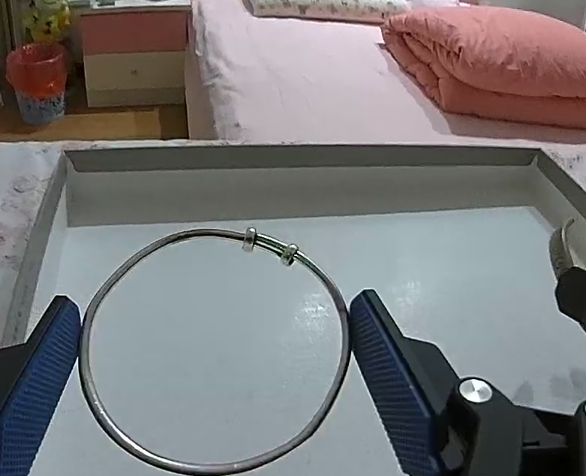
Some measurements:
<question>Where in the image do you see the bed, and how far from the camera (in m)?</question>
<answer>(367, 67), 1.31 meters</answer>
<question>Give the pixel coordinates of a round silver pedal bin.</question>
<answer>I don't see a round silver pedal bin.</answer>
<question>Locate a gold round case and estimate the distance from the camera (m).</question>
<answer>I'd need a view that shows the gold round case, and this one doesn't.</answer>
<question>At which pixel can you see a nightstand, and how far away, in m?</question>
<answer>(135, 53), 1.69 meters</answer>
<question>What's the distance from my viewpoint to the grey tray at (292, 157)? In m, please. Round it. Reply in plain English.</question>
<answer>0.26 meters, roughly.</answer>
